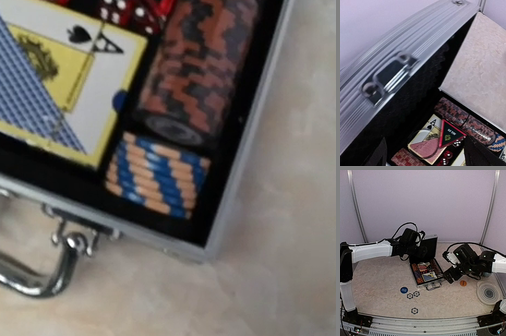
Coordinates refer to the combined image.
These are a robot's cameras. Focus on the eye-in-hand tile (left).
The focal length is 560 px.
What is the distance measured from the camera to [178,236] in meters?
0.22

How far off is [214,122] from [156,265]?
72 millimetres

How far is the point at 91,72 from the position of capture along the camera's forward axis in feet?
0.79

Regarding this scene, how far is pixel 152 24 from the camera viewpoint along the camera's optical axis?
25.5 centimetres

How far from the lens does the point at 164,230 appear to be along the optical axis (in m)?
0.22

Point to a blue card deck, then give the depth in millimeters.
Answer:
[26, 69], 236 millimeters

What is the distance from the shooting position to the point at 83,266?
248 mm

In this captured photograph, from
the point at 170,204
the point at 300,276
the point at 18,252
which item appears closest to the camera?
the point at 170,204

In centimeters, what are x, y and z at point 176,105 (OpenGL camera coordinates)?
(0.4, 2.5, -22.5)

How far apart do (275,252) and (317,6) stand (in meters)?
0.14

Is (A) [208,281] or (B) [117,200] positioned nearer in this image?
(B) [117,200]

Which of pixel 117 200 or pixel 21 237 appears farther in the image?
pixel 21 237

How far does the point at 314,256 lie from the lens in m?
0.27

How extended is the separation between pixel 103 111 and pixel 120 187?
0.127ft

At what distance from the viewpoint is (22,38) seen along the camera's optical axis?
9.41 inches

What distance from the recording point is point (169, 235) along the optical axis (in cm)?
22.4

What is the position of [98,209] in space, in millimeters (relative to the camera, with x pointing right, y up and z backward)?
(-28, -17, -220)

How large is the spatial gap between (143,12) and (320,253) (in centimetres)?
14.3
